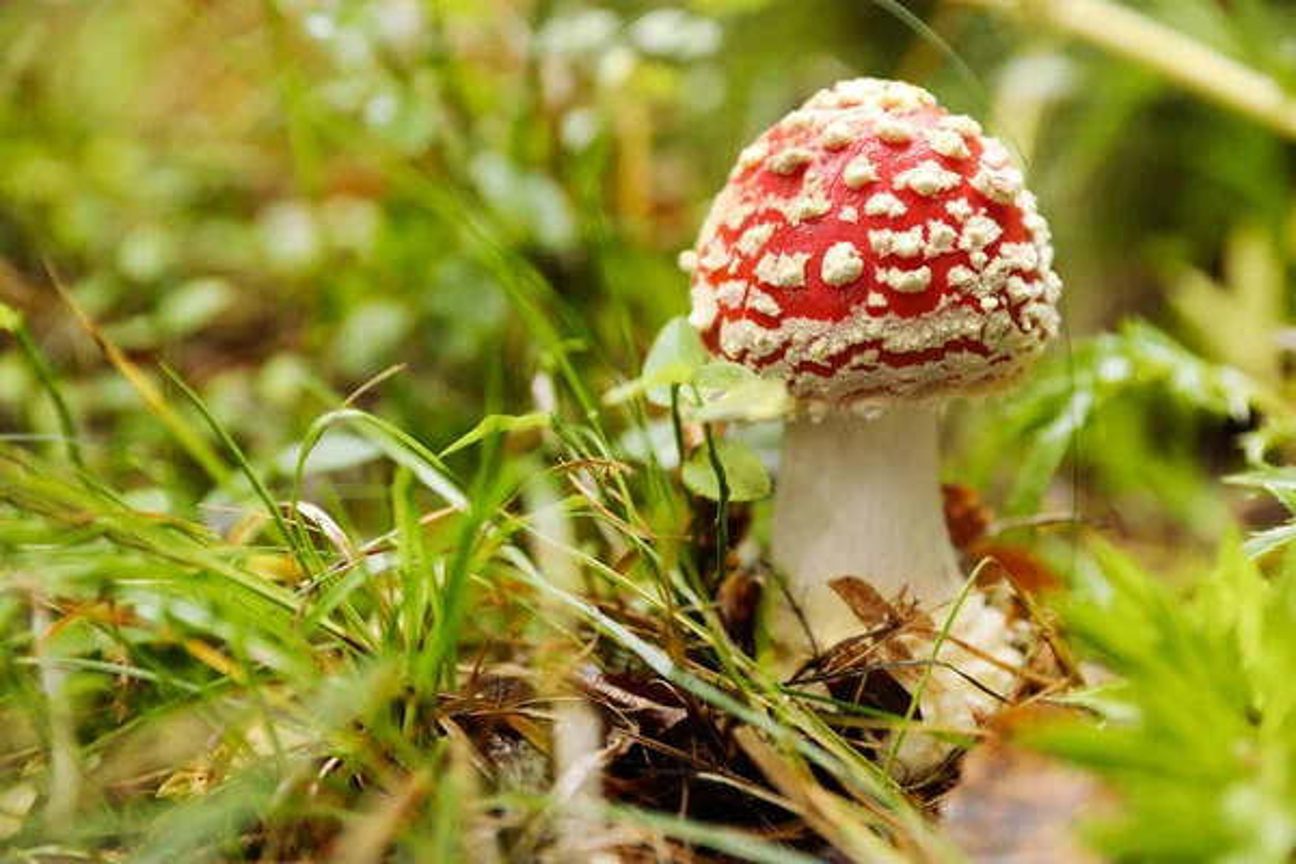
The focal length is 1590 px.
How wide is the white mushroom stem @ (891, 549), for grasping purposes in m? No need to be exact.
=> Looks like 0.03 metres.
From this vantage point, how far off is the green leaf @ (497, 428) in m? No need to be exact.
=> It's about 0.23 metres away.
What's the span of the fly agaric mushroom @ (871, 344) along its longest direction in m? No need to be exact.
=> Around 0.11 metres, longest side.
